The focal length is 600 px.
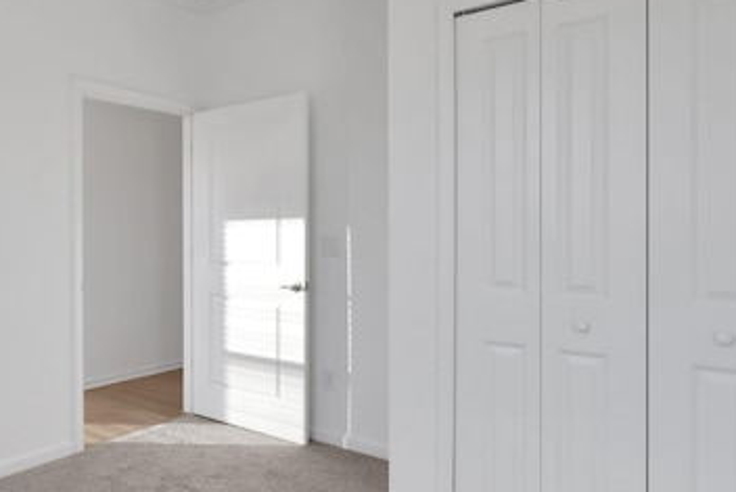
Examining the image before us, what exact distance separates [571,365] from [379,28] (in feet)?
7.16

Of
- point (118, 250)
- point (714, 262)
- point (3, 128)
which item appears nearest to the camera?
point (714, 262)

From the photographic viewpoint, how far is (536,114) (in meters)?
2.34

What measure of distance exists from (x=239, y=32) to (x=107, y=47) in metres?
0.93

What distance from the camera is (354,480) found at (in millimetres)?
3162

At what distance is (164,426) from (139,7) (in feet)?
9.19

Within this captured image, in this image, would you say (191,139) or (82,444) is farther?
(191,139)

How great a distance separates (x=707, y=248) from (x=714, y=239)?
31 mm

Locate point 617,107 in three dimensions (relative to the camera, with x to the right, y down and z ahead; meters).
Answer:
(0.82, -0.47, 2.21)

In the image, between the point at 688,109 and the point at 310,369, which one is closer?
the point at 688,109

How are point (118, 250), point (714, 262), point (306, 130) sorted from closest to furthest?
1. point (714, 262)
2. point (306, 130)
3. point (118, 250)

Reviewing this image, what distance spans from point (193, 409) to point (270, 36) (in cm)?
265

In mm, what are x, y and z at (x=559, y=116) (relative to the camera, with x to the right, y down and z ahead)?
(664, -471, 2305)

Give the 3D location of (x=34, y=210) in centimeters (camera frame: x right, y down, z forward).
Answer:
(-189, -20, 310)

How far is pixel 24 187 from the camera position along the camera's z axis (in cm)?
304

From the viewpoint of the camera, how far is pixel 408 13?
101 inches

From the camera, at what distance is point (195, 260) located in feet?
13.5

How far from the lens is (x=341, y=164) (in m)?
3.69

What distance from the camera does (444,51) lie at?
2483 millimetres

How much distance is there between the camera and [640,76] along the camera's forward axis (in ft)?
7.14

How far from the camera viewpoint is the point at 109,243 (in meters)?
5.06

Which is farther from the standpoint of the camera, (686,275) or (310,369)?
(310,369)

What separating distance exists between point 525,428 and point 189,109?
3.02 m
